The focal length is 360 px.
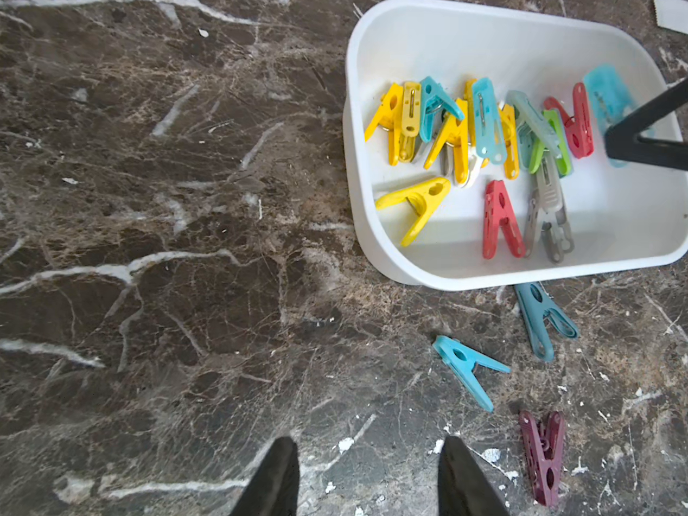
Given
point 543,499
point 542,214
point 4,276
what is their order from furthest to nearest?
point 542,214
point 543,499
point 4,276

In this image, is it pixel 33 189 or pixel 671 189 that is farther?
pixel 671 189

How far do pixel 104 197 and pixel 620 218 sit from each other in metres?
0.368

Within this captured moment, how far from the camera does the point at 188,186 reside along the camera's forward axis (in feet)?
0.745

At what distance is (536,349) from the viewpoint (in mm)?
256

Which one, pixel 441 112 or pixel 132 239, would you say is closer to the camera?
pixel 132 239

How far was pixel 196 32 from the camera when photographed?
0.245 m

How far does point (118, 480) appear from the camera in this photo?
0.638 feet

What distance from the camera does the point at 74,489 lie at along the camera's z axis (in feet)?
0.623

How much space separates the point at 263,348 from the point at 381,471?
10.0cm

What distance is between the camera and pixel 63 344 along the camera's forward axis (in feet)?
0.654

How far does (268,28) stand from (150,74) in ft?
0.275

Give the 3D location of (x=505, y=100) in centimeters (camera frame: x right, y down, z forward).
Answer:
(13.4, -12.2, 29.1)

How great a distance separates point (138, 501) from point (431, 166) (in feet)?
0.843

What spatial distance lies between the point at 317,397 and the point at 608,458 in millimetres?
223

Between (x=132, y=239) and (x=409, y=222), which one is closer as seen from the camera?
(x=132, y=239)

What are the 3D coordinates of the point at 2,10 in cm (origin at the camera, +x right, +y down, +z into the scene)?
(-19.6, -13.4, 22.1)

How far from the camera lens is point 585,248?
281 mm

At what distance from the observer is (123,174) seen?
22.0cm

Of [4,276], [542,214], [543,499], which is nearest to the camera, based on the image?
[4,276]

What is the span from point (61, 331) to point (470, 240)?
25.3 centimetres

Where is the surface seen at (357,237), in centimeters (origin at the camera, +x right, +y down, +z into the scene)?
(0.9, -1.2, 23.4)

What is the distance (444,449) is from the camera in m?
0.092
